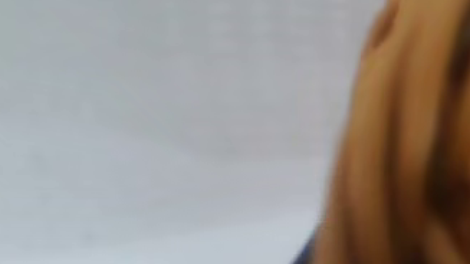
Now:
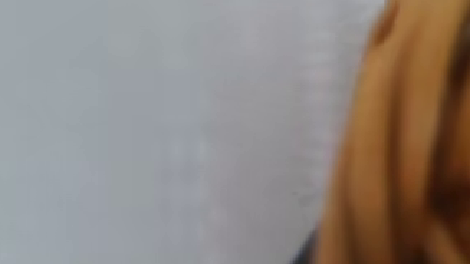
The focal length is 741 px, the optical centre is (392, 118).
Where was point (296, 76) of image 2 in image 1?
[284, 4]
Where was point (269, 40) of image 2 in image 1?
out of view
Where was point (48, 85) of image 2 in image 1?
out of view
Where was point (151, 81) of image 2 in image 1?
out of view
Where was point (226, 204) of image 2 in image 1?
[206, 98]
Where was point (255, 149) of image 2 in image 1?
[239, 57]
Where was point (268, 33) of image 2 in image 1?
out of view
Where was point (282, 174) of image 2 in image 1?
[255, 83]
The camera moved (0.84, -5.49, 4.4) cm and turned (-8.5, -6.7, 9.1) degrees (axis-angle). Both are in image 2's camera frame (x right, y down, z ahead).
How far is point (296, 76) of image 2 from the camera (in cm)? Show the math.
Same point in image 1: (284, 4)
Lens distortion: small
Without the rotation = (284, 4) rotated by (8.5, 6.7, -9.1) degrees = (343, -97)
Parallax in y = -97 - 76 = -173 px
Pixels from centre = -97 - 118 = -215 px
Depth = (focal length * move down - pixels from centre * move ahead) / parallax = (741 * (-5.49) - (-215) * 4.4) / (-173) = (-4068.09 - (-946)) / (-173) = -3122.09 / (-173) = 18.0 cm
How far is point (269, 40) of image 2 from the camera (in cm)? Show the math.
Same point in image 1: out of view, so can't triangulate
Estimated depth ≈ 17.5 cm
